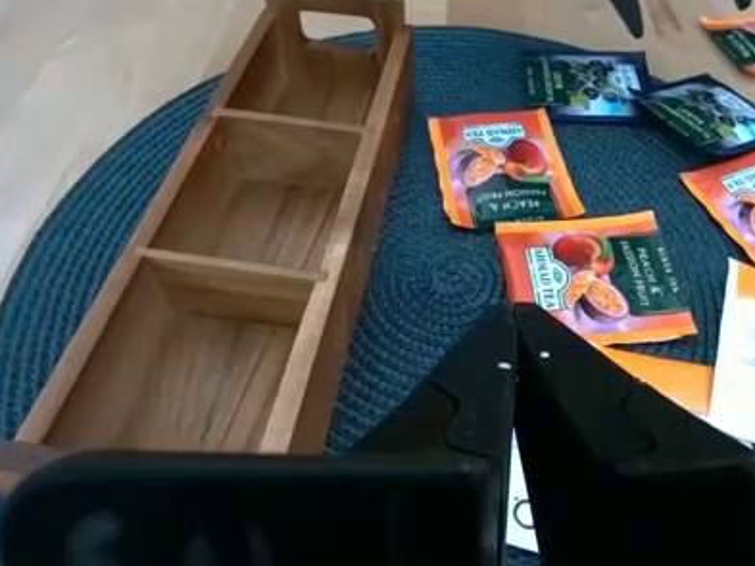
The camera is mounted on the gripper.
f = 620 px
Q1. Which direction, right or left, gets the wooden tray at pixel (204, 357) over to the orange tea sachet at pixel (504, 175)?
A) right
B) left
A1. A)

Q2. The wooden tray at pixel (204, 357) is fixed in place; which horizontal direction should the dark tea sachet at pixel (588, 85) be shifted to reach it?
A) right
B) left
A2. B)

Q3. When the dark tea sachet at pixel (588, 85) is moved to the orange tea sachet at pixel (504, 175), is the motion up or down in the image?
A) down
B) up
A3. A)

